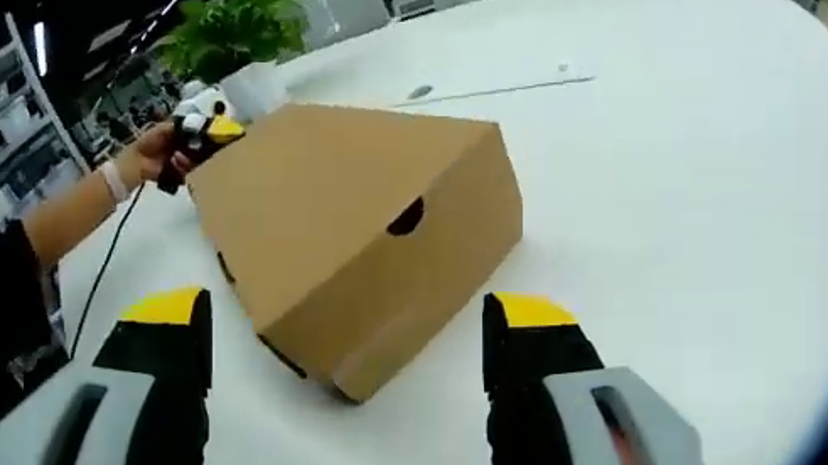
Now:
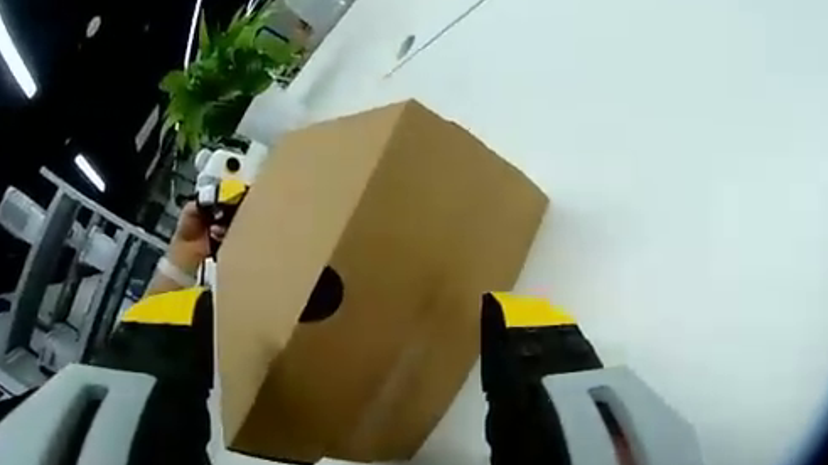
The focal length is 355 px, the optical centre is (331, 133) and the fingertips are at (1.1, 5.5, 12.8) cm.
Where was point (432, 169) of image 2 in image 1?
[485, 180]
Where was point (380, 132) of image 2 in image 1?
[464, 139]
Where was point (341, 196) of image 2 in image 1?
[417, 172]
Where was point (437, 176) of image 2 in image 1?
[485, 186]
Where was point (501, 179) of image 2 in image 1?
[510, 201]
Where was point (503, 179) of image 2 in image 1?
[510, 201]
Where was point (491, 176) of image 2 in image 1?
[506, 196]
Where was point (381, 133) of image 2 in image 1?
[466, 136]
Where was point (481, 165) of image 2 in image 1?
[505, 186]
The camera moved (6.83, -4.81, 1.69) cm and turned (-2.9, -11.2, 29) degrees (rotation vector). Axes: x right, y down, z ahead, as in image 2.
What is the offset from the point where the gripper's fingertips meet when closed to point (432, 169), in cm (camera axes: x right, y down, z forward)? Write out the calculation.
In image 1: (485, 180)
Lens distortion: too large to triangulate
Depth by eye ≈ 13.5 cm
Right of the camera ≈ 4.0 cm
Down from the camera ≈ 1.4 cm
Offset = (right, down, depth) - fingertips = (4.0, 1.4, 13.5) - (1.1, 5.5, 12.8) = (2.9, -4.1, 0.7) cm
Between the fingers? no
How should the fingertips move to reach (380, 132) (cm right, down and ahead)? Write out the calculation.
In image 1: (464, 139)
Lens distortion: small
With the camera's turn undone = (464, 139) rotated by (2.9, 11.2, -29) degrees = (528, 31)
Disparity in x = 528 - 380 = 148 px
Pixels from centre = 528 - 331 = 197 px
Depth = (focal length × move right - pixels from centre × move ahead) / disparity = (355 × 6.83 - 197 × 1.69) / 148 = (2424.65 - 332.93) / 148 = 2091.72 / 148 = 14.1 cm
Right of the camera = (x - centre x) × depth / focal length = (380 - 331) × 14.1 / 355 = 1.9 cm
Down from the camera = (y - centre y) × depth / focal length = (132 - 133) × 14.1 / 355 = 0.0 cm
Offset = (right, down, depth) - fingertips = (1.9, 0.0, 14.1) - (1.1, 5.5, 12.8) = (0.8, -5.5, 1.3) cm
Between the fingers? no
